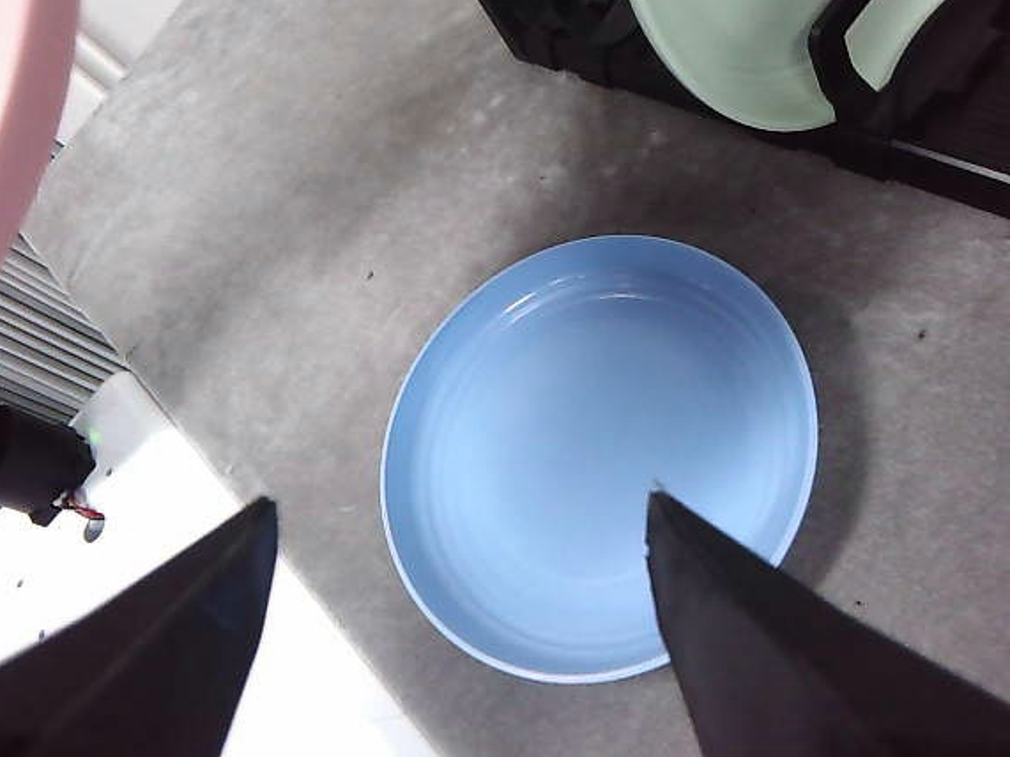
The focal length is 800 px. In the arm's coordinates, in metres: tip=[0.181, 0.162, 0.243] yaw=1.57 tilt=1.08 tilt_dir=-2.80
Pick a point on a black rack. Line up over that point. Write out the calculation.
Black rack: pixel (933, 129)
Where the gripper would land: (795, 728)
Offset right in the image ≈ 0.112 m
Offset up in the image ≈ 0.217 m
Image right, in the arm's axes = (cos(yaw), sin(yaw)) = (cos(1.57), sin(1.57)) = (0.001, 1.000)
Image up, in the arm's axes = (-sin(yaw), cos(yaw)) = (-1.000, 0.001)
Move = offset right × image right + offset up × image up = 0.112 × (0.001, 1.000) + 0.217 × (-1.000, 0.001) = (-0.217, 0.112) m
Target = tip + move = (0.181, 0.162) + (-0.217, 0.112) = (-0.036, 0.274) m
Distance to move = √((-0.217)² + 0.112²) = 0.244 m
Lined up before moving (within 0.02 m)? 0.244 ≥ 0.02, so no
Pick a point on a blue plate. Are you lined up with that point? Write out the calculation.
Blue plate: pixel (618, 367)
Where the gripper would land: (795, 728)
Offset right in the image ≈ -0.040 m
Offset up in the image ≈ 0.152 m
Image right, in the arm's axes = (cos(yaw), sin(yaw)) = (cos(1.57), sin(1.57)) = (0.001, 1.000)
Image up, in the arm's axes = (-sin(yaw), cos(yaw)) = (-1.000, 0.001)
Move = offset right × image right + offset up × image up = -0.040 × (0.001, 1.000) + 0.152 × (-1.000, 0.001) = (-0.152, -0.040) m
Target = tip + move = (0.181, 0.162) + (-0.152, -0.040) = (0.029, 0.122) m
Distance to move = √((-0.152)² + (-0.040)²) = 0.157 m
Lined up (within 0.02 m)? 0.157 ≥ 0.02, so no
